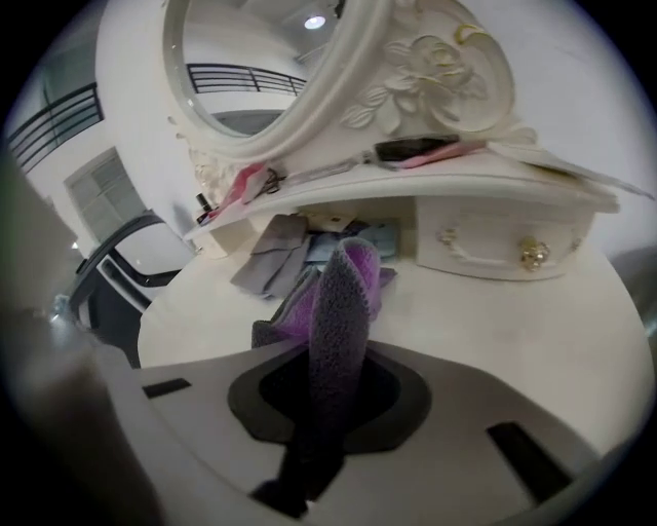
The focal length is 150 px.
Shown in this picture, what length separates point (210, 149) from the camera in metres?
0.24

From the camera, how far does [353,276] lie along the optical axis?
2.84 inches

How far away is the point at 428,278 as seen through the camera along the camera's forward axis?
5.03 inches

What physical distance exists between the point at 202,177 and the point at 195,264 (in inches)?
10.46

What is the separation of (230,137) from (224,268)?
0.27 meters

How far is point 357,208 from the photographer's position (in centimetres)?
23.1

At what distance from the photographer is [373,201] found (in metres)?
0.22

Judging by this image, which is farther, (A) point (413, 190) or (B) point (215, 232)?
(B) point (215, 232)

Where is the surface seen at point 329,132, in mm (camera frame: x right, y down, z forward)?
(-3, -178, 175)

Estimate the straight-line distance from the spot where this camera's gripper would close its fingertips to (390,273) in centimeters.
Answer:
8.6

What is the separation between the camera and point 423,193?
8.0 cm

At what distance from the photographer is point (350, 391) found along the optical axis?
0.07 m

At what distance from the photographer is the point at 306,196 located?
12.9 centimetres

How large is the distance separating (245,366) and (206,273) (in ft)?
1.17

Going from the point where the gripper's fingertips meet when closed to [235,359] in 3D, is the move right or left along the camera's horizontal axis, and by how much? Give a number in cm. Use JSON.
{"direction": "left", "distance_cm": 4.0}

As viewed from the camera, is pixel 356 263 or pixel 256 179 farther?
pixel 256 179

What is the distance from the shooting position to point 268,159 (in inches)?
8.75

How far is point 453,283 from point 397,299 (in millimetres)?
53

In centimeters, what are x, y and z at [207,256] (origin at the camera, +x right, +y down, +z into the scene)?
(-33.2, -1.8, 35.4)

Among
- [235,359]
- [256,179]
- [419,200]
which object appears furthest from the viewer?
[256,179]

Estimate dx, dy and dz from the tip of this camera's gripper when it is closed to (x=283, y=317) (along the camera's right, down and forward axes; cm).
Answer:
(-3.0, -0.9, 1.0)

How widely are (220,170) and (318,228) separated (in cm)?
30.0

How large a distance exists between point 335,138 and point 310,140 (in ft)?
0.12

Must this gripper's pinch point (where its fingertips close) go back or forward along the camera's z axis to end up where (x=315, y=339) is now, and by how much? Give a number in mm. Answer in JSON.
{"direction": "back", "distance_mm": 37}

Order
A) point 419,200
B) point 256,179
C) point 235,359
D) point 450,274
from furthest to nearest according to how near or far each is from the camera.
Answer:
point 256,179 > point 450,274 > point 419,200 > point 235,359

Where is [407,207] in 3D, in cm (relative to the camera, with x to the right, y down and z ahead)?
(10.7, -7.9, 19.9)

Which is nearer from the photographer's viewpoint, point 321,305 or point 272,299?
point 321,305
